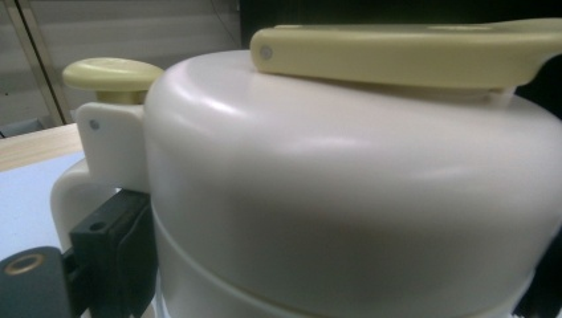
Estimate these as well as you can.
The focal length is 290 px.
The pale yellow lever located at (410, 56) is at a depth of six centimetres.
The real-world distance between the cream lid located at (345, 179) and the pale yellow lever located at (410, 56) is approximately three centimetres.
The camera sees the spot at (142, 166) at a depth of eight centimetres.
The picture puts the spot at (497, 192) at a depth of four centimetres.
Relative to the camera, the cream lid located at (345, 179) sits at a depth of four centimetres.
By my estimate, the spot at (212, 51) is one hundred forty-one centimetres from the camera.
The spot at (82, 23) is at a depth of one hundred eight centimetres.
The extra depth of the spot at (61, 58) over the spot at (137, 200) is one hundred two centimetres.
